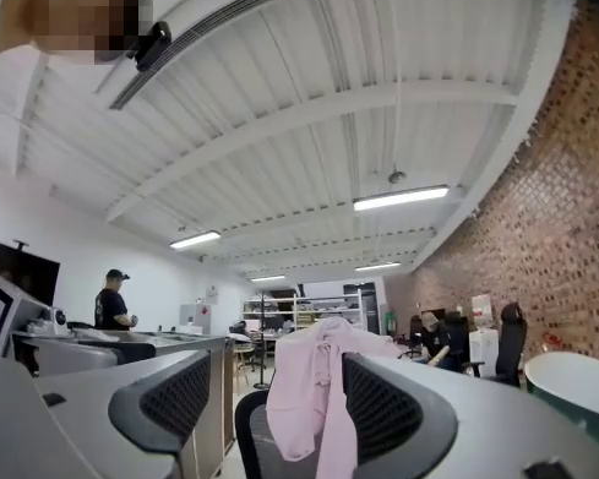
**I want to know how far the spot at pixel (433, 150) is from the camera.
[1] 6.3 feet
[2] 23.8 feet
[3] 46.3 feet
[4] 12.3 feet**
1

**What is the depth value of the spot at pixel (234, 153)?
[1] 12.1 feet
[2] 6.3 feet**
2

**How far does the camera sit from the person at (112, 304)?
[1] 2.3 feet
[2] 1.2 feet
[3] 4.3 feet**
3

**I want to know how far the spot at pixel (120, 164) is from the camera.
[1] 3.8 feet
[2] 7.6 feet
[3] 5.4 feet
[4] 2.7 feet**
3

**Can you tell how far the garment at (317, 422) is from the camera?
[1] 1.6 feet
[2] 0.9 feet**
2

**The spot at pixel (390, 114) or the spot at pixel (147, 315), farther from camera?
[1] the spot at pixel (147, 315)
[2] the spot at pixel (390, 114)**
1

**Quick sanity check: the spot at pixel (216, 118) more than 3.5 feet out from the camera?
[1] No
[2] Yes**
2

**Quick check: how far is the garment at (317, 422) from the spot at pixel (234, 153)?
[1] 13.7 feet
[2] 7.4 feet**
2

